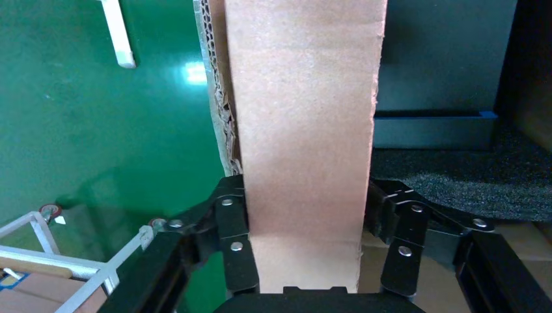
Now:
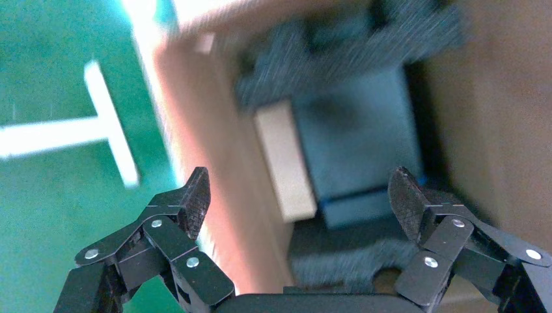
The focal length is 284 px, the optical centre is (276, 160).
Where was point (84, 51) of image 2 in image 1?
out of view
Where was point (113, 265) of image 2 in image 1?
on the gripper
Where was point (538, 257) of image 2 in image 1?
on the gripper
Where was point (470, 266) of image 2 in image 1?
on the gripper
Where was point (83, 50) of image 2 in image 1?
out of view
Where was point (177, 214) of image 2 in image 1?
on the gripper
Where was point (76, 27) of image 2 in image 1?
out of view
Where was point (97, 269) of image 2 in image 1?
on the gripper
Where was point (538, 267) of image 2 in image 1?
on the gripper
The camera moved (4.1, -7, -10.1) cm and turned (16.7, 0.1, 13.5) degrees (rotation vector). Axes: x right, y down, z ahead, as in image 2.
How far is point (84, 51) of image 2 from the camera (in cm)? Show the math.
Match in image 1: out of view, so can't triangulate
Estimated depth ≈ 37.5 cm
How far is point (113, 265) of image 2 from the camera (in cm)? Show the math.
Match in image 1: it moves with the camera, so can't triangulate
Estimated depth ≈ 9.4 cm
